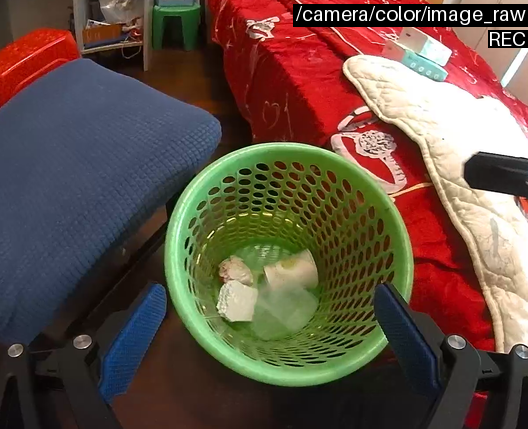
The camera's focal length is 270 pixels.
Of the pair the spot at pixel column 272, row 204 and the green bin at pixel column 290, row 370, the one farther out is the spot at pixel column 272, row 204.
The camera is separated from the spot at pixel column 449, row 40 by 114 centimeters.
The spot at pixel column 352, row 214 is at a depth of 36 centimeters.
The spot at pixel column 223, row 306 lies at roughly 41 centimeters from the camera.
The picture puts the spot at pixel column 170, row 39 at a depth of 129 centimeters.
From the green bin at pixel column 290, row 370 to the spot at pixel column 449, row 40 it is 191 centimeters.
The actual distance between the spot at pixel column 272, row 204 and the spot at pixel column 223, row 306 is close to 18 centimeters.
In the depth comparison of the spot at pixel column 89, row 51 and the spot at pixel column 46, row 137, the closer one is the spot at pixel column 46, row 137.
